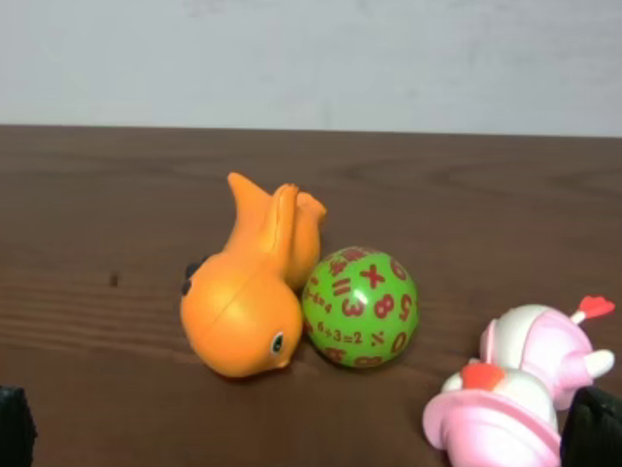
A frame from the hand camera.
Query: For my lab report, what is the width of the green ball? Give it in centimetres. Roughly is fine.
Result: 6
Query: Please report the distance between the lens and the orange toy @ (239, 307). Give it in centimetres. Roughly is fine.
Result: 29
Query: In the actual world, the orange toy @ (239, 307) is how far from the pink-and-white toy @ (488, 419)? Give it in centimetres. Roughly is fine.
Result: 13
